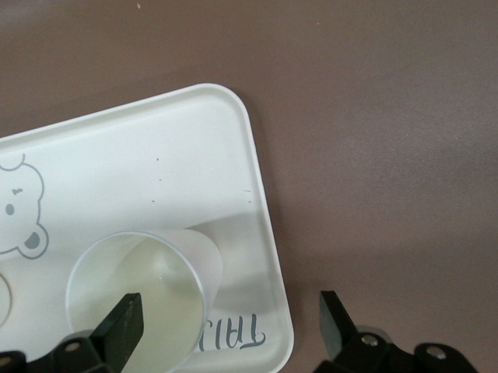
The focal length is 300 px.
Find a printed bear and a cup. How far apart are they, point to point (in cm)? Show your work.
Printed bear: pixel (23, 235), depth ≈ 25.7 cm
Cup: pixel (172, 266), depth ≈ 23.6 cm
Gap in the image plane ≈ 13.6 cm
Depth gap = 25.7 - 23.6 = 2.1 cm
Straight-line distance = sqrt(gap in the image plane^2 + depth gap^2) = sqrt(13.6^2 + 2.1^2) = 13.8 cm
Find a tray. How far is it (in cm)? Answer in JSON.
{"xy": [165, 161], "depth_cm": 23.8}
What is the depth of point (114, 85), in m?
0.25
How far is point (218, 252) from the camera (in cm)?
22.8
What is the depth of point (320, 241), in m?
0.22
